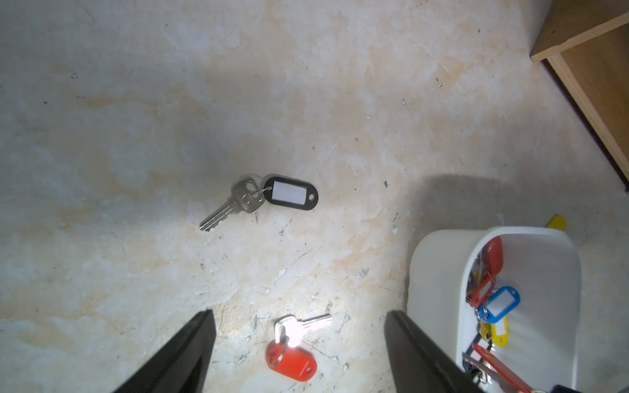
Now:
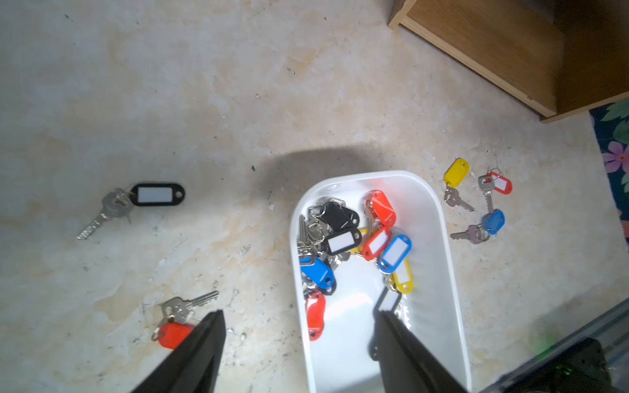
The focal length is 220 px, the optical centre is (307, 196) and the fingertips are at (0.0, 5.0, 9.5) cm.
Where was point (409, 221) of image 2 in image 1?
[525, 275]
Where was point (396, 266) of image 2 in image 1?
[499, 318]
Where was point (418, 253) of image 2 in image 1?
[521, 309]
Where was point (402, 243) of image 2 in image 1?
[509, 295]
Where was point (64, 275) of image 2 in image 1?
[177, 270]
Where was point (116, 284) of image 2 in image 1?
[232, 289]
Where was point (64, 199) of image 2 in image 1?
[190, 176]
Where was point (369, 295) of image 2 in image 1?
[465, 339]
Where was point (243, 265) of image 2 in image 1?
[359, 289]
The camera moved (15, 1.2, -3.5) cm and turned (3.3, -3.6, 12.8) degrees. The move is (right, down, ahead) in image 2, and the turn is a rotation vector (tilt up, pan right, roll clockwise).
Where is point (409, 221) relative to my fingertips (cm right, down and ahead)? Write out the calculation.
Same point in image 1: (525, 275)
Lens distortion: small
With the camera's turn undone = (525, 275) rotated by (-3.3, 3.6, -12.8) degrees = (573, 239)
Disparity in x = 573 − 409 = 164 px
Pixels from centre = 573 − 307 = 266 px
Depth = (focal length × move right − pixels from centre × move ahead) / disparity = (220 × 15 − 266 × (-3.5)) / 164 = (3300 − (-931)) / 164 = 4231 / 164 = 25.8 cm
Right of the camera ≈ 12.0 cm
Down from the camera ≈ 2.7 cm
From the fingertips = (right, down, depth) − fingertips = (12.0, 2.7, 25.8) − (0.0, 5.0, 9.5) = (12.0, -2.3, 16.3) cm
If I closed now, would that point be between the fingertips? no
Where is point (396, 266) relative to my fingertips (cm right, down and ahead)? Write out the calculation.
Same point in image 1: (499, 318)
Lens distortion: small
With the camera's turn undone = (499, 318) rotated by (-3.3, 3.6, -12.8) degrees = (558, 291)
Disparity in x = 558 − 396 = 162 px
Pixels from centre = 558 − 307 = 251 px
Depth = (focal length × move right − pixels from centre × move ahead) / disparity = (220 × 15 − 251 × (-3.5)) / 162 = (3300 − (-878.5)) / 162 = 4178.5 / 162 = 25.8 cm
Right of the camera ≈ 10.5 cm
Down from the camera ≈ 7.7 cm
From the fingertips = (right, down, depth) − fingertips = (10.5, 7.7, 25.8) − (0.0, 5.0, 9.5) = (10.5, 2.7, 16.3) cm
If I closed now, would that point be between the fingertips? no
